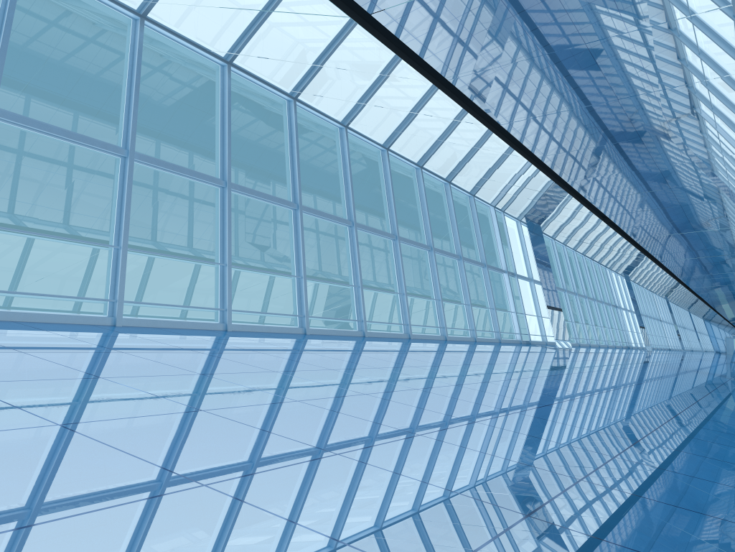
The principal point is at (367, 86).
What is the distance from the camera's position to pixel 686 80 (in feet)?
26.6

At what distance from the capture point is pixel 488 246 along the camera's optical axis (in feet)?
129

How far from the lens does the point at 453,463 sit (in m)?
3.35

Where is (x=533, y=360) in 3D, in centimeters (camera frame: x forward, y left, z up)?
(1273, -348, -573)

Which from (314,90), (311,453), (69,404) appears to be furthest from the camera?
(314,90)

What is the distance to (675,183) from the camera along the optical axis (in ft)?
42.5

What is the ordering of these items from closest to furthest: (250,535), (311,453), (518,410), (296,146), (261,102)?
1. (250,535)
2. (311,453)
3. (518,410)
4. (296,146)
5. (261,102)

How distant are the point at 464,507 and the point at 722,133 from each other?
930 centimetres

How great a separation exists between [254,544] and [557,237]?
88.6 ft

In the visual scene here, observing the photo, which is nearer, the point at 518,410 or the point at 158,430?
the point at 158,430

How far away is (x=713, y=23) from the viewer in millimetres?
6750

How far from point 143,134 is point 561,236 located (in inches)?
1621

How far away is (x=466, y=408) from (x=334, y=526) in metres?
3.42

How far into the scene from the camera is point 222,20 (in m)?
8.34

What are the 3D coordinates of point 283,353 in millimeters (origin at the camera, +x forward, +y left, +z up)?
(7346, 1019, -3222)

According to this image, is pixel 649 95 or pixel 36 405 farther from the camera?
pixel 649 95

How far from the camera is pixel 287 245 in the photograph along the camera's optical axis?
44177mm

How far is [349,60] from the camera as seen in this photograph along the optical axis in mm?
8301

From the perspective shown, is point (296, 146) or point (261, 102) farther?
point (261, 102)

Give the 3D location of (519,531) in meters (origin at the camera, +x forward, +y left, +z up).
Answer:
(2.44, -0.61, -1.78)

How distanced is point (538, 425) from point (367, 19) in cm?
422

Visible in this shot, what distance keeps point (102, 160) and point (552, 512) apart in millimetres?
58608

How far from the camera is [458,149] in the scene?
12.5 m
